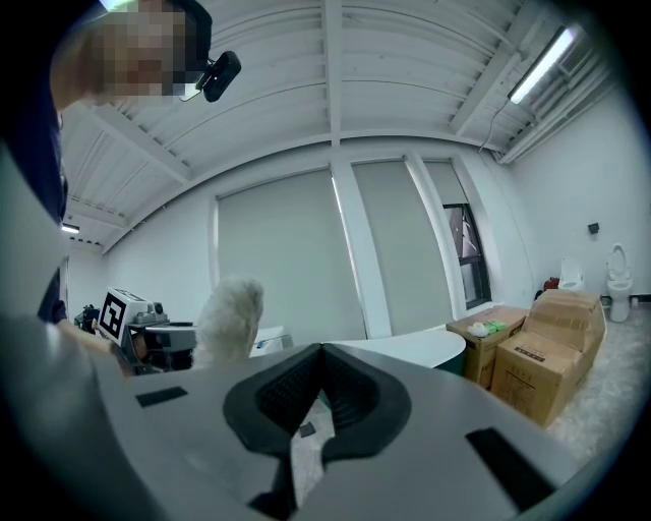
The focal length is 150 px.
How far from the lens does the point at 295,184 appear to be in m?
1.624

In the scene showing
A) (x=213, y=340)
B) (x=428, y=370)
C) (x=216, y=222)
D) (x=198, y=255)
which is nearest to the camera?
(x=428, y=370)

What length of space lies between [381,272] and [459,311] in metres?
0.945

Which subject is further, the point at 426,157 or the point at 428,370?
the point at 426,157

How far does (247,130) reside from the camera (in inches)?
46.41

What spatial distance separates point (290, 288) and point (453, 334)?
1.530 m

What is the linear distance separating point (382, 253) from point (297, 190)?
116.4 cm

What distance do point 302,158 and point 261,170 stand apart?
0.472 m

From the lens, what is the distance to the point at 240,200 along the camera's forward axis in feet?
5.343

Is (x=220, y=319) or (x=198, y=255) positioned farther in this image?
(x=198, y=255)

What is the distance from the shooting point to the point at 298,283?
59.18 inches

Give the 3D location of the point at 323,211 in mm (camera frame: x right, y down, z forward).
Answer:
(-23, -548, 1577)

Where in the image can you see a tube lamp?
(545,61)

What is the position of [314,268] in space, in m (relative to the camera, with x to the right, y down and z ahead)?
(-0.113, 0.056, 1.515)

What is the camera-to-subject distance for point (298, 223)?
1.570 m

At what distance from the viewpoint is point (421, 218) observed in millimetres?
1553

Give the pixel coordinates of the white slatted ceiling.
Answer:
(327, 72)

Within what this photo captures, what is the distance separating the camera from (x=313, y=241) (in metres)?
1.544

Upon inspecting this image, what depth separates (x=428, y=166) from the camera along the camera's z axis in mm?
1630
